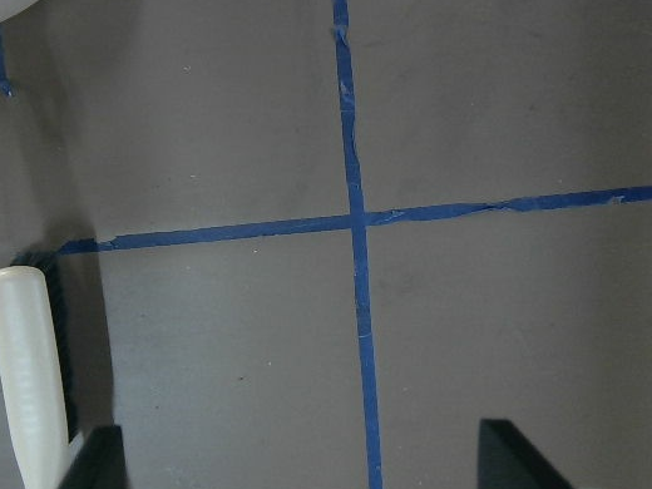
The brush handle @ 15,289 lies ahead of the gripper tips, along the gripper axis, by 0.221 m.
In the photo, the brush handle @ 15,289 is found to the left of the gripper.
